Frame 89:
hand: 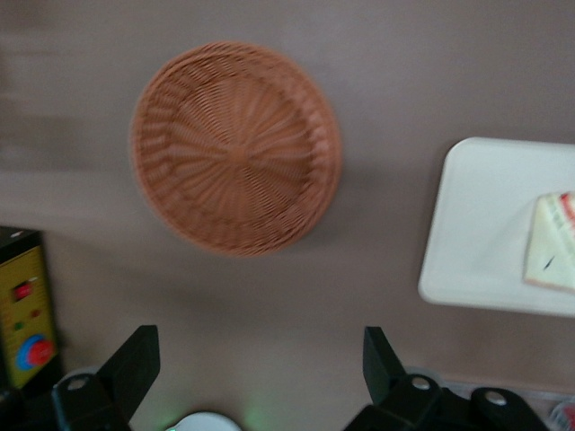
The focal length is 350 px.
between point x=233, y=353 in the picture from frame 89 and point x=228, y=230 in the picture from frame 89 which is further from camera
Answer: Point x=233, y=353 in the picture from frame 89
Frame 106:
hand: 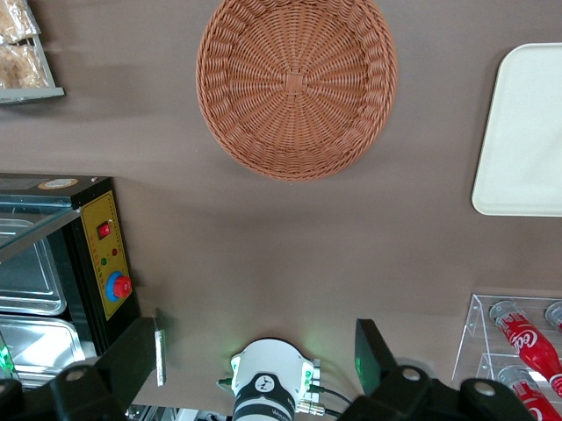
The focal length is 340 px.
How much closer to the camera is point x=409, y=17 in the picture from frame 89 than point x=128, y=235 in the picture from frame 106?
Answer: 235 millimeters
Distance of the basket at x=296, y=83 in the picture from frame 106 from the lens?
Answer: 539 millimeters
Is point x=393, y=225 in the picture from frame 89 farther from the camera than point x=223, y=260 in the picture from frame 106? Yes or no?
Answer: No
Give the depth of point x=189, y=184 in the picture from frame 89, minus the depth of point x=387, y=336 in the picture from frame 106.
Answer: -173 millimeters
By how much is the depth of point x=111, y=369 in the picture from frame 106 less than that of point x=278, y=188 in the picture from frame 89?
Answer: 422 millimeters
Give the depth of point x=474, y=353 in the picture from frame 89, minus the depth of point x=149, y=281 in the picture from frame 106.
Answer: -122 millimeters
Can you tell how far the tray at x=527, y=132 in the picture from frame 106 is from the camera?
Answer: 531 millimeters
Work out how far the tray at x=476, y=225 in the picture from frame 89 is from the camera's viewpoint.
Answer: 531 millimeters
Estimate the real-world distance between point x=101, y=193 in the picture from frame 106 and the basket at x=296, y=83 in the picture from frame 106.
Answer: 392 millimeters
